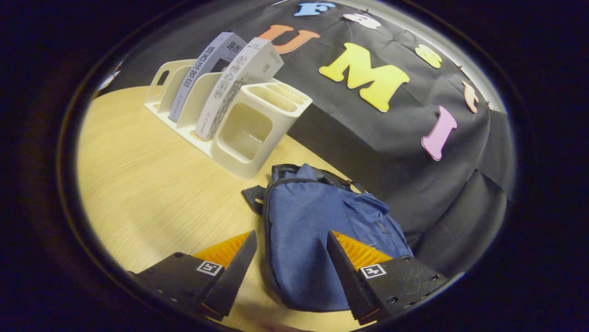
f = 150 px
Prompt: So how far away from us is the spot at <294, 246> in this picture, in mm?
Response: 155 mm

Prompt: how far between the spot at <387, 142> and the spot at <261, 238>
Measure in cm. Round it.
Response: 63 cm

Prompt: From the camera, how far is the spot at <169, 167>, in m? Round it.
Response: 0.17 m

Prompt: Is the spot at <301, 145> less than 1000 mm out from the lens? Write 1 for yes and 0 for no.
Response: 1

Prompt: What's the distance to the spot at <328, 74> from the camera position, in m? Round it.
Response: 0.50 m

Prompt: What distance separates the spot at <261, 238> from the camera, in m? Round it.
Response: 0.19 m

